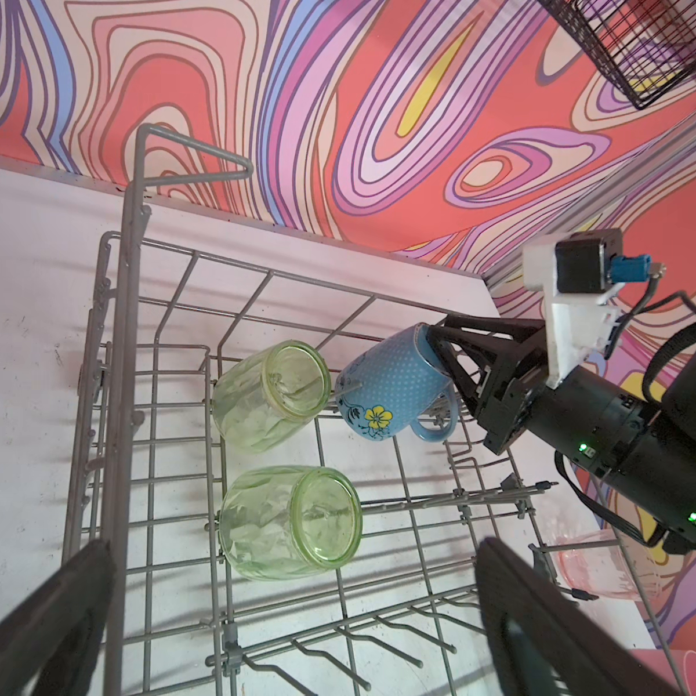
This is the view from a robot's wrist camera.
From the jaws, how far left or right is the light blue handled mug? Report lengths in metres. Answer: right 0.093 m
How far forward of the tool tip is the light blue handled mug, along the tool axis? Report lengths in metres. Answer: 0.238 m
